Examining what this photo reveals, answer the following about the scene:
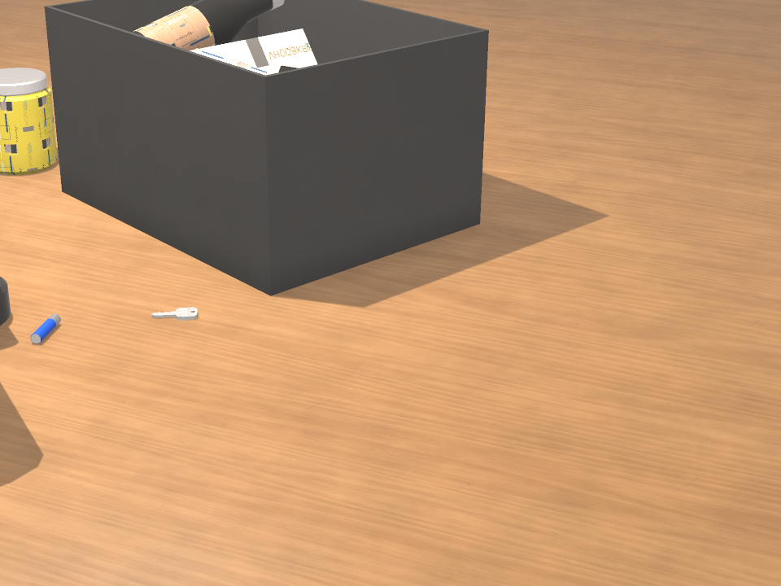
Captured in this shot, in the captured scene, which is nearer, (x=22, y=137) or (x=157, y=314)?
(x=157, y=314)

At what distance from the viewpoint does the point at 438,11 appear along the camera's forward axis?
2.493 metres

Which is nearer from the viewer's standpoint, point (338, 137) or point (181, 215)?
point (338, 137)

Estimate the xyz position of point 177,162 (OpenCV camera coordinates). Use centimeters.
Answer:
(-21.9, -13.5, 133.8)

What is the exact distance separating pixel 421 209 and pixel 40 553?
0.634m

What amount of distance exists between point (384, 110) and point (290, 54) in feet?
0.674

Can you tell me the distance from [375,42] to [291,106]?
0.316 metres

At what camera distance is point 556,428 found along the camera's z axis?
1.052 metres

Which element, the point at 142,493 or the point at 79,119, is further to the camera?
the point at 79,119

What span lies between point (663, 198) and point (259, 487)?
76.7 centimetres

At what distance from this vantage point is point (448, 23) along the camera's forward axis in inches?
55.55

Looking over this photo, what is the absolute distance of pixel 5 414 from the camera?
105.9 centimetres

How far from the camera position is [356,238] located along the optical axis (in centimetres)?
133.8

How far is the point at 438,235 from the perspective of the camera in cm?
142.5

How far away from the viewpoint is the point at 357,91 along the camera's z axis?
4.182ft

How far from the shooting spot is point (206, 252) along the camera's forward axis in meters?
1.345

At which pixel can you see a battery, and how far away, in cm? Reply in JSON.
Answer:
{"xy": [45, 329], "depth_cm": 118.5}

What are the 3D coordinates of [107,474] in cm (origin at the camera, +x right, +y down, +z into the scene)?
(-21.3, 13.7, 98.0)
